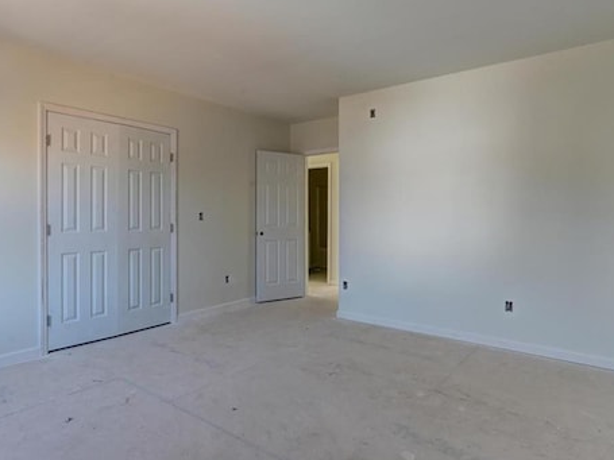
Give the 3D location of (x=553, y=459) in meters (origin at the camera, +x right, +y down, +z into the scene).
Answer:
(1.23, 1.14, 2.14)

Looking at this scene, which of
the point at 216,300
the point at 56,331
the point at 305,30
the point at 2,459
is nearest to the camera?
the point at 2,459

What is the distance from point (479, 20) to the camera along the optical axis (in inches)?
114

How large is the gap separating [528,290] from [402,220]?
1.32 m

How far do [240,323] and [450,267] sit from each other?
2.30 metres

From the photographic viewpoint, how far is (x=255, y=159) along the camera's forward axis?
5498 millimetres

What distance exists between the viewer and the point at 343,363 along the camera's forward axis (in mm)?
3387

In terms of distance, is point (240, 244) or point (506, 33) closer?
point (506, 33)

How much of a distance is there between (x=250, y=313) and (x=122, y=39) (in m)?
3.27

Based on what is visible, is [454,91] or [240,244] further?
[240,244]

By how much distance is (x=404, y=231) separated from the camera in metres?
4.41

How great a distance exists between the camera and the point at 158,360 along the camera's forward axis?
338 cm

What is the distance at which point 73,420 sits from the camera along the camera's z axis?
238 centimetres

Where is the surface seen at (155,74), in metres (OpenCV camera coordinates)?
(-1.48, -1.52, 3.89)

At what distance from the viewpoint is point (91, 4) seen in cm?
253

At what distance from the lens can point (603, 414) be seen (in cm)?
262

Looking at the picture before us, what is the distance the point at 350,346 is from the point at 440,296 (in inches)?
42.5

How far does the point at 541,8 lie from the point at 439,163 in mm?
1657

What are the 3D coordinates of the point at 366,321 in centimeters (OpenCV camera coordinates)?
(66, 103, 468)

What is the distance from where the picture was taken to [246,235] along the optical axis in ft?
17.8

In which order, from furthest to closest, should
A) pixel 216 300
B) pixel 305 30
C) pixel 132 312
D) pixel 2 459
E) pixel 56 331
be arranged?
pixel 216 300 → pixel 132 312 → pixel 56 331 → pixel 305 30 → pixel 2 459

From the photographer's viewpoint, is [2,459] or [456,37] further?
[456,37]

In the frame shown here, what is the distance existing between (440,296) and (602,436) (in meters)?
1.90
